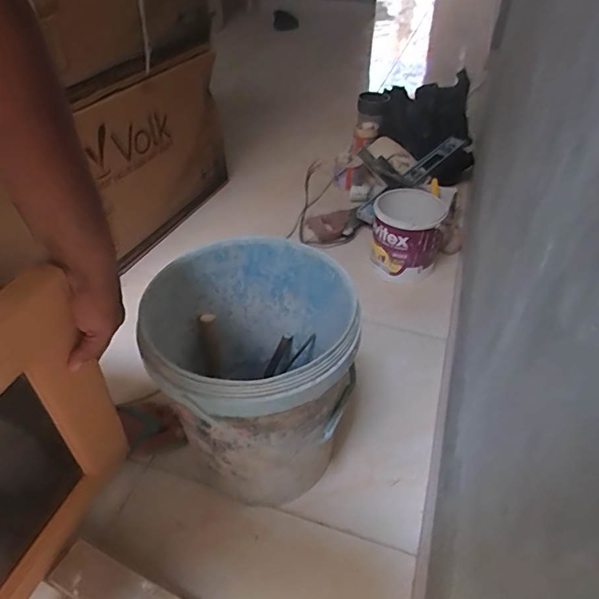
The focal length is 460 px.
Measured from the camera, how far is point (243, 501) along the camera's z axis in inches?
31.80

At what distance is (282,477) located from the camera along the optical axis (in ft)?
2.407

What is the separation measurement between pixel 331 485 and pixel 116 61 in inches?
42.53

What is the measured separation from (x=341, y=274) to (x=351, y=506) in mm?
413

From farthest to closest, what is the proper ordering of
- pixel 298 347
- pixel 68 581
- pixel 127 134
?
pixel 127 134
pixel 298 347
pixel 68 581

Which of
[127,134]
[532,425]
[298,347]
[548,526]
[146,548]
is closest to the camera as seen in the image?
[548,526]

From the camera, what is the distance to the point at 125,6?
3.534ft

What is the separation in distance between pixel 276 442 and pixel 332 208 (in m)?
1.072

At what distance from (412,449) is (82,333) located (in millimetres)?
630

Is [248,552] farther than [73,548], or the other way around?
[248,552]

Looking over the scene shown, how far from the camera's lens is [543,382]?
1.075 feet

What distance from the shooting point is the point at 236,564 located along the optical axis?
731mm

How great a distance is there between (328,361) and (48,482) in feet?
1.703

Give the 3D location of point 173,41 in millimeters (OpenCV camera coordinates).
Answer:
(-331, -676, 1215)

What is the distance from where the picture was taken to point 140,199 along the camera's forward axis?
1538 mm

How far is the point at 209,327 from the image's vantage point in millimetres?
839

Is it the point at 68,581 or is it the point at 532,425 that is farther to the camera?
the point at 68,581

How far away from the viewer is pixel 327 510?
0.805 metres

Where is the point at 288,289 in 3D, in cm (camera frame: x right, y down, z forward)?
(-2.0, -1.8, 82.1)

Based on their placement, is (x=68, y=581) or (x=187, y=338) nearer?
(x=68, y=581)

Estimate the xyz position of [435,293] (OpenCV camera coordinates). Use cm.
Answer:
(34.4, -1.5, 117.1)

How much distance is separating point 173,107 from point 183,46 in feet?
0.736

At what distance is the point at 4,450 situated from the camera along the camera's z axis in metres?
0.739
